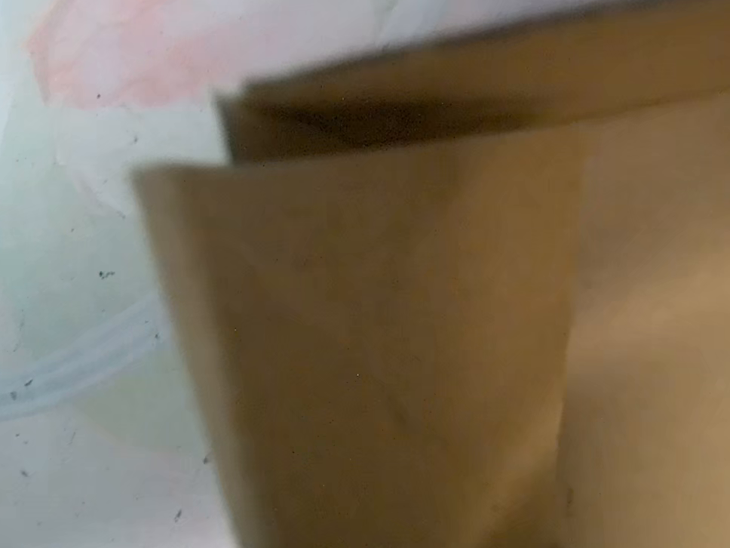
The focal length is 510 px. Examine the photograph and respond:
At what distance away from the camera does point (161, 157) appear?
0.717 ft

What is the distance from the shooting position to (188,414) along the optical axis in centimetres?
19.8

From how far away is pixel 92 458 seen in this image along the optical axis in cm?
21.6

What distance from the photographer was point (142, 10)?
23.1 cm

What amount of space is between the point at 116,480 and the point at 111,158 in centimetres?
11.7

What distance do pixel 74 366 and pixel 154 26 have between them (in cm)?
12.9

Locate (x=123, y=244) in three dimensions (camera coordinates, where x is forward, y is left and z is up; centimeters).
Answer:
(22.2, 9.1, 1.0)

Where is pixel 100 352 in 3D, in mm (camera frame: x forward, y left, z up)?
(220, 99, -30)

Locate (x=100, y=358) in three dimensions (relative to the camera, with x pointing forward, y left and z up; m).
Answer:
(0.220, 0.099, -0.032)

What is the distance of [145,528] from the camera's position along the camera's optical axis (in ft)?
0.659

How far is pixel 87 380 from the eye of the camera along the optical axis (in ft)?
0.726

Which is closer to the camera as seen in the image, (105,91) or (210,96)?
(210,96)

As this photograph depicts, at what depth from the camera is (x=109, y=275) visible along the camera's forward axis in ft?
0.730

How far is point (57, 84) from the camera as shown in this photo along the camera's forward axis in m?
0.247

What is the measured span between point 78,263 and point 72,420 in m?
0.058

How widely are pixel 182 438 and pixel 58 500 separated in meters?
0.064

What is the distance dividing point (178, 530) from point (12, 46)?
0.677 feet

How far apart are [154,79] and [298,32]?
63 mm

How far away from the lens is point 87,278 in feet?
0.746

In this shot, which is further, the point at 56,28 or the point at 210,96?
the point at 56,28
